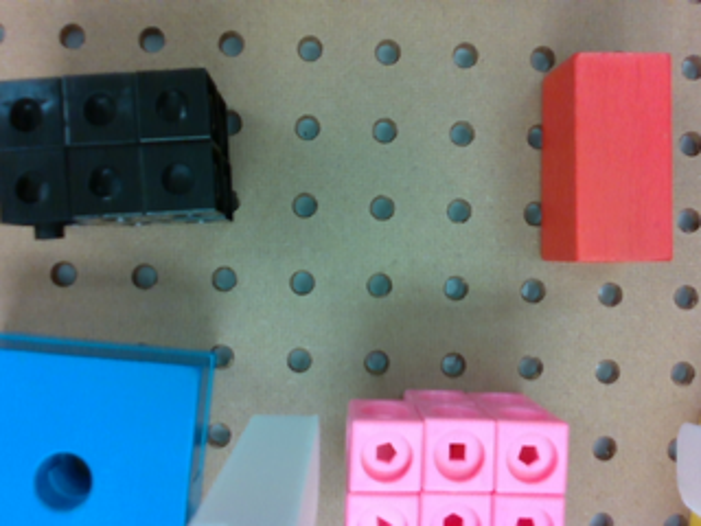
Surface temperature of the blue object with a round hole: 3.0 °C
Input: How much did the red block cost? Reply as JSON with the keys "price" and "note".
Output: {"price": null, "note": "The price can't be told from the photo."}
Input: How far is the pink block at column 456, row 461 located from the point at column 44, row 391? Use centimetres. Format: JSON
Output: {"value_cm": 11.5}
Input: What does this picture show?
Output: Several colored blocks, including black, red, blue and pink ones, sit on a tan pegboard surface with rows of holes.
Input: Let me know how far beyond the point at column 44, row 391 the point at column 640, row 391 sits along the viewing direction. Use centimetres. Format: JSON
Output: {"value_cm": 3.6}
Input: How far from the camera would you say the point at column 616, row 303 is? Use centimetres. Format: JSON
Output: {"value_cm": 22.4}
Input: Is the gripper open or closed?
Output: The gripper looks open, with its pale fingers apart at the bottom of the view.
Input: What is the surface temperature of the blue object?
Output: The blue object's surface temperature is 3.0 °C.
